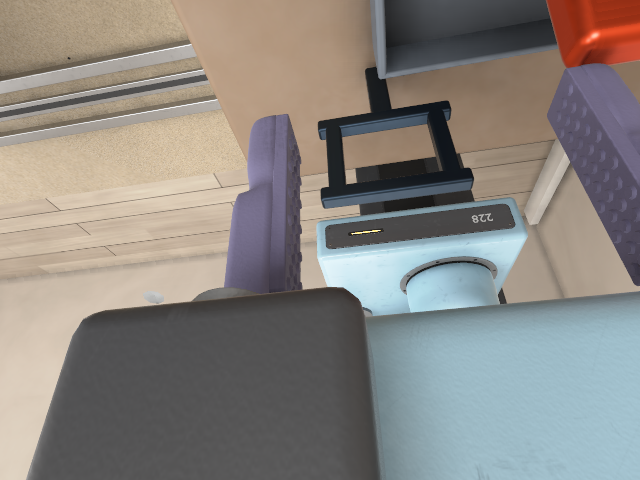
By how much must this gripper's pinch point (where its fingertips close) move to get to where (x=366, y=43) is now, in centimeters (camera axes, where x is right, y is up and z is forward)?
(5.3, 16.5, 27.4)

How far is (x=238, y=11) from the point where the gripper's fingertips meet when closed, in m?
0.31

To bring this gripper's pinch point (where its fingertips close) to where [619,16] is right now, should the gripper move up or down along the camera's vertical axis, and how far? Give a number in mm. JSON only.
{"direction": "up", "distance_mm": 21}

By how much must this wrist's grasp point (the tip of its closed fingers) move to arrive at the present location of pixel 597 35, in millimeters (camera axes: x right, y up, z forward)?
(73, 17, -23)

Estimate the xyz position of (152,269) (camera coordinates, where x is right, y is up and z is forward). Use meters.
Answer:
(-0.981, -0.173, 2.271)

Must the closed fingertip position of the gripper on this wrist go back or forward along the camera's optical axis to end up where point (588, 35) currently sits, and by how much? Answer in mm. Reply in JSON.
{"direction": "back", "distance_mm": 22}

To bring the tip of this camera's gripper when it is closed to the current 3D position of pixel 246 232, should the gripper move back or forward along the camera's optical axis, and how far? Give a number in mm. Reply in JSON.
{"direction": "back", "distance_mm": 28}

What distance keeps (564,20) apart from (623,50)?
16 mm

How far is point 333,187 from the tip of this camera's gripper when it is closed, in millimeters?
217

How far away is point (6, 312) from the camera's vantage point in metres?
2.29

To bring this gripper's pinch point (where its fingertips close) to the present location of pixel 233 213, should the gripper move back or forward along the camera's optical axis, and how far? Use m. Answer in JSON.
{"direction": "back", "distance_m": 0.023}

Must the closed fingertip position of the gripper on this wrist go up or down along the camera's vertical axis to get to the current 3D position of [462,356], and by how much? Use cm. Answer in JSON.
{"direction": "down", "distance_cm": 4.7}

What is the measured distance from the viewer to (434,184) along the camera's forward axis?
1.032ft

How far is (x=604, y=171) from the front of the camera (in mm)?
87

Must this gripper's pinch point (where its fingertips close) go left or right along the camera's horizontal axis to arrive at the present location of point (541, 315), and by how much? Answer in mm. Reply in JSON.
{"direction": "right", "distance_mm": 38}

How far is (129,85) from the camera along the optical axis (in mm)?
1287

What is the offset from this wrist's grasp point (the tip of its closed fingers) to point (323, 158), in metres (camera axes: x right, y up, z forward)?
(0.012, 0.078, 0.407)

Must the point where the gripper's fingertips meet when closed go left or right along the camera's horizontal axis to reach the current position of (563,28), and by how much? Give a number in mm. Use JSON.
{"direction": "right", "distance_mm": 70}
